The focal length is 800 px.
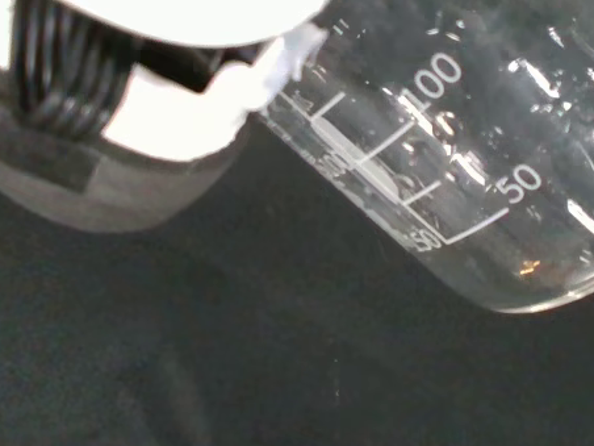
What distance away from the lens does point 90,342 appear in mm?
266

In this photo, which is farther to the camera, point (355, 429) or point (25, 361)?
point (355, 429)

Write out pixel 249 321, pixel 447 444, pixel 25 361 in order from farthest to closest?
pixel 447 444 > pixel 249 321 > pixel 25 361

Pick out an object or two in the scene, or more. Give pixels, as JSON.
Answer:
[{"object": "held beaker", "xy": [518, 134]}]

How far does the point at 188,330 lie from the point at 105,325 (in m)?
0.03

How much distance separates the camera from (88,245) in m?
0.27

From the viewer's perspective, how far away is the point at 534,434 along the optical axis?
326mm

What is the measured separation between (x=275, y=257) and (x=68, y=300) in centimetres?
7.2

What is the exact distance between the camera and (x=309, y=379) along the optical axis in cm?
29.2

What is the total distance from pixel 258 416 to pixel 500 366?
102 millimetres

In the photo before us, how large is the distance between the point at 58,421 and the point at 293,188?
11.1cm

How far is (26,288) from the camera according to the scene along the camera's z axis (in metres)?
0.26

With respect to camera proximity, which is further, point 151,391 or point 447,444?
point 447,444

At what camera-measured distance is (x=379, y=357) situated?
0.991 feet

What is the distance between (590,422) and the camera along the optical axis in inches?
13.21

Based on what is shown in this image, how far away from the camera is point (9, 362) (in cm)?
25.8

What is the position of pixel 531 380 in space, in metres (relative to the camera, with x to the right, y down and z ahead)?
(0.096, 0.065, 0.326)

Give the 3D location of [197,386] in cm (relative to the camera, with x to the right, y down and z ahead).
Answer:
(-3.4, 5.7, 27.9)
